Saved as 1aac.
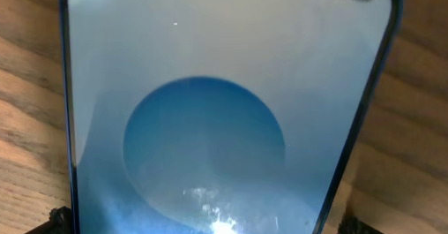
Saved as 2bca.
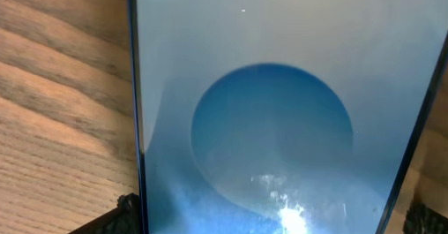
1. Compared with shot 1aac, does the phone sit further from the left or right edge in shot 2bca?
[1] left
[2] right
1
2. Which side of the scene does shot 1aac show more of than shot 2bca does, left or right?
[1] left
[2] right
2
